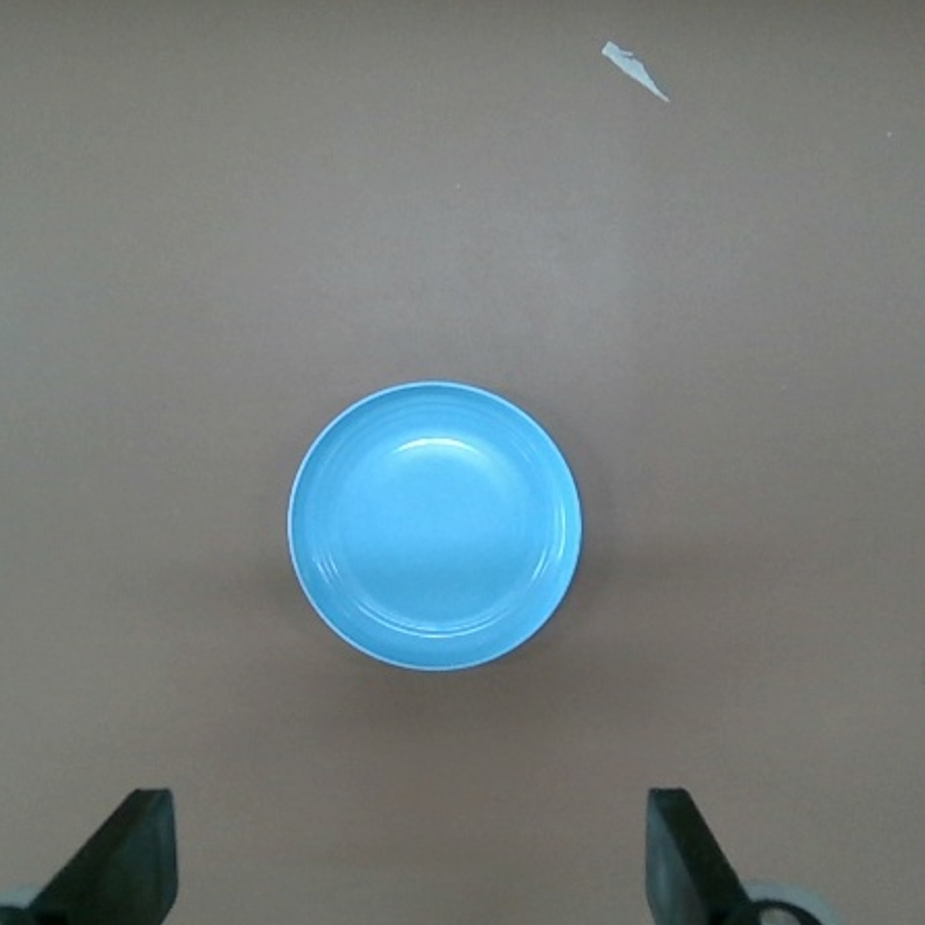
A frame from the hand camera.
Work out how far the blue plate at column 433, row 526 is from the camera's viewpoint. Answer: 55.8cm
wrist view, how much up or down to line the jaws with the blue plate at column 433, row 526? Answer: 1.2cm up
